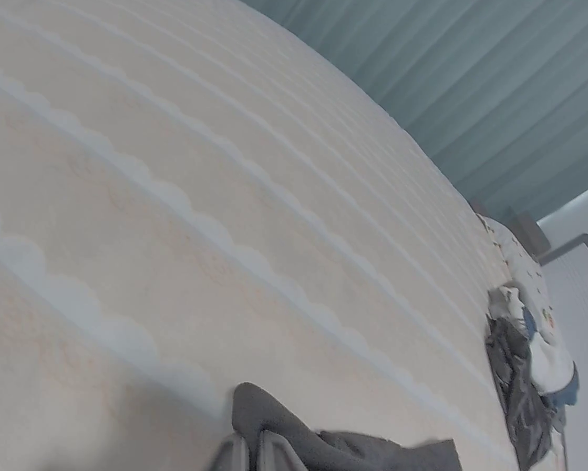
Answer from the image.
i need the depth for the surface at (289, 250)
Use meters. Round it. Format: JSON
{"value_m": 0.17}

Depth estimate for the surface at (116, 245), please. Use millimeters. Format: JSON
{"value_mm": 105}

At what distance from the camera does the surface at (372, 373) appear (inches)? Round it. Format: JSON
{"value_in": 6}

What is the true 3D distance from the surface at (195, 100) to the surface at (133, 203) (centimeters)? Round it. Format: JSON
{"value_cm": 14}

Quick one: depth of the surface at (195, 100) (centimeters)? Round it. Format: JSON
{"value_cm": 22}

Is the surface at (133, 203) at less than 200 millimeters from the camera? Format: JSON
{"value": true}

